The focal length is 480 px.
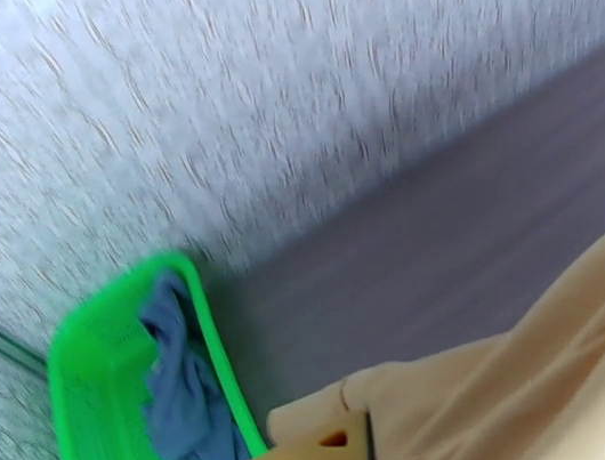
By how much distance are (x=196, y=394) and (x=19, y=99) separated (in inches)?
13.41

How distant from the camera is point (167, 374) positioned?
0.468 m

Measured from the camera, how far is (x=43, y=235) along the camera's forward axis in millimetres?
494

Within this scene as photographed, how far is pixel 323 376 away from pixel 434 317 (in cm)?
13.6

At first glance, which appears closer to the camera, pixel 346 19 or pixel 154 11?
pixel 154 11

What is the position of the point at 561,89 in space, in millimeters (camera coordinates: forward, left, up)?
(619, -383, 209)

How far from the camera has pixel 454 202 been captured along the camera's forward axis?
575mm

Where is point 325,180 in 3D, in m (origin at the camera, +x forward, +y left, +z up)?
(0.619, -0.030, 0.063)

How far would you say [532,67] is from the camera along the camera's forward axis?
25.17 inches

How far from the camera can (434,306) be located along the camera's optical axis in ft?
1.665

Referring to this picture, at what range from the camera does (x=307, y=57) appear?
1.632ft

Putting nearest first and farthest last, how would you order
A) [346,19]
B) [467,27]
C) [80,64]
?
[80,64]
[346,19]
[467,27]

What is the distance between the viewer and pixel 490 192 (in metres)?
0.563

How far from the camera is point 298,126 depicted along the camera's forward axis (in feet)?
1.804

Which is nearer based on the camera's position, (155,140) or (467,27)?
(155,140)

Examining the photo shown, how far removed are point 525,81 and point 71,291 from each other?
0.714 metres

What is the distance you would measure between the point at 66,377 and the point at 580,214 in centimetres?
68.7

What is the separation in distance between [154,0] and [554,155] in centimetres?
51.1

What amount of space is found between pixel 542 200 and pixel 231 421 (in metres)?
0.437

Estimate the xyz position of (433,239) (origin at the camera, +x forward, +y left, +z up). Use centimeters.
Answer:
(55.6, -15.4, -1.1)

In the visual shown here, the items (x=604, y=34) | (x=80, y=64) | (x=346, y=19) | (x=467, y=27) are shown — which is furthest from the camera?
(x=604, y=34)

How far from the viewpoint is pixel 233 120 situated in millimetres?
512
